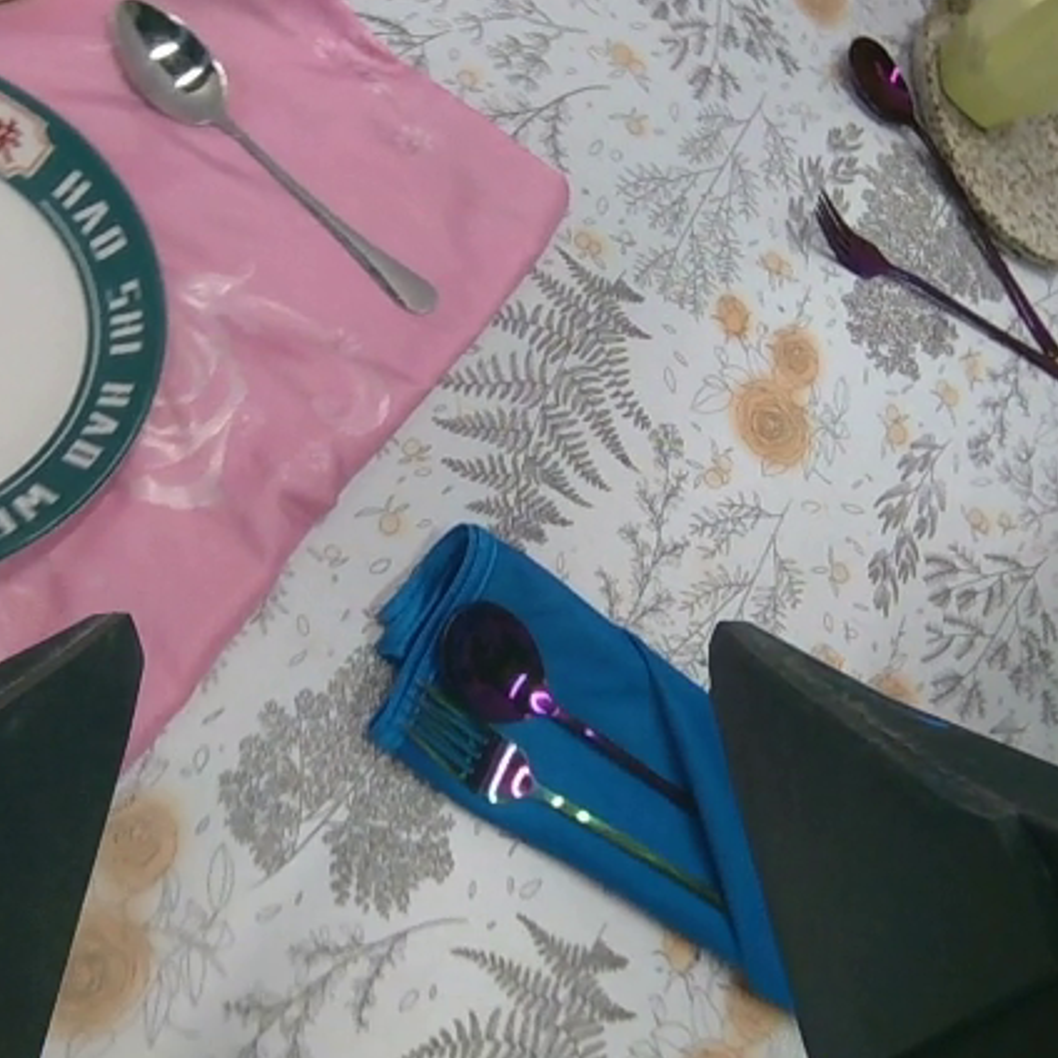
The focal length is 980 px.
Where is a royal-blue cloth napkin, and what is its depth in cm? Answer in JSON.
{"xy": [612, 682], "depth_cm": 37.6}
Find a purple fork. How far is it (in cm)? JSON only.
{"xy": [857, 253], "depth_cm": 51.1}
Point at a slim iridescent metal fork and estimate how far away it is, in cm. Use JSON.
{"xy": [467, 749], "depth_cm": 35.7}
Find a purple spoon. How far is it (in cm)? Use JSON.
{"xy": [490, 664], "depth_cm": 35.5}
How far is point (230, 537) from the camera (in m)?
0.350
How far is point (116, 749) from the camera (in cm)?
14.1
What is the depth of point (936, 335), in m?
0.519
